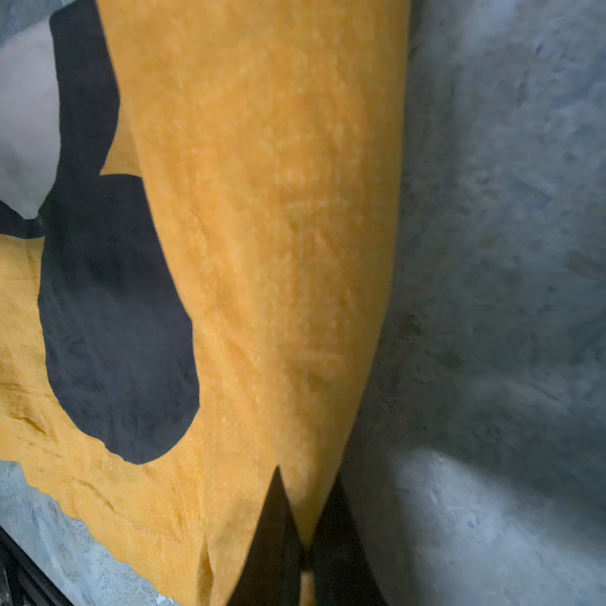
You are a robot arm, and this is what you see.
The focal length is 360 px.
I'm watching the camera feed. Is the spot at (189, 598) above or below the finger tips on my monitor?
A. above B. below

B. below

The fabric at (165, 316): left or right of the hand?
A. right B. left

B. left

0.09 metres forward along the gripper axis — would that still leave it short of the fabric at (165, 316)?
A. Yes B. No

B. No

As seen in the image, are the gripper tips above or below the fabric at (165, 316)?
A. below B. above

A. below

